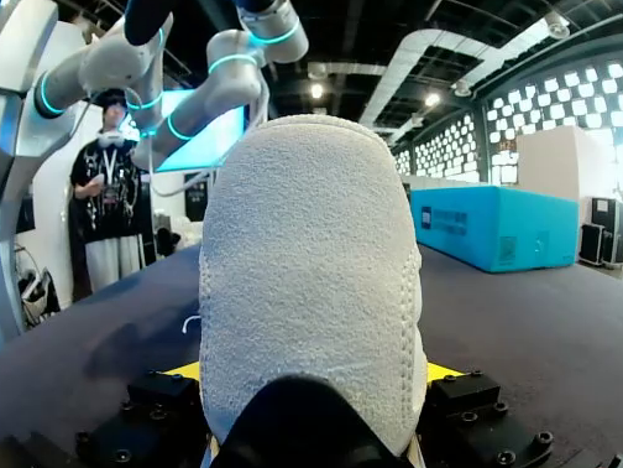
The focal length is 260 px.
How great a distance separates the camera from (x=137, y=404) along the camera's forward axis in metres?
0.06

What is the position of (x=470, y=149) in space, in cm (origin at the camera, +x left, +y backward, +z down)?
(-413.1, -569.5, -235.2)

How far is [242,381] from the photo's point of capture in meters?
0.06

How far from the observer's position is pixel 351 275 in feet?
0.23

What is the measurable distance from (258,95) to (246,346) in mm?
531

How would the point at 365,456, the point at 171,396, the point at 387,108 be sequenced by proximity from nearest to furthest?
the point at 365,456, the point at 171,396, the point at 387,108

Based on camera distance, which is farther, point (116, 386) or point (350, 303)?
point (116, 386)

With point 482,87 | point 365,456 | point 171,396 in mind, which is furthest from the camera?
point 482,87

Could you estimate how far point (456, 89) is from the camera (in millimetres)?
5118

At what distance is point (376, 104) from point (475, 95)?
277.8 cm

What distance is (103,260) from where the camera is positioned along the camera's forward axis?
3.592ft

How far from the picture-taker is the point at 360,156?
3.17 inches

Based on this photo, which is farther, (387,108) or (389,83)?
(387,108)

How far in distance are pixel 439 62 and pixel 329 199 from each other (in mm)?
6647

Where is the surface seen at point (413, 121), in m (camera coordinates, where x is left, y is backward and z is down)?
(-2.906, -6.665, -3.316)

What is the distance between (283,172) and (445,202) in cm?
50.6

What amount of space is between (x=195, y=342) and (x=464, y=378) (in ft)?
0.65

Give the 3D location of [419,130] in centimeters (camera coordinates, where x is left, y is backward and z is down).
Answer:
(-317.1, -687.1, -315.2)

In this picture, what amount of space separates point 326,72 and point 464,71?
3.31 m

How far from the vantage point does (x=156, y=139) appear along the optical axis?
20.48 inches

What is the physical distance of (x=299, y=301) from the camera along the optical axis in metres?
0.07

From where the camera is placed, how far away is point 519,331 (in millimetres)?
169
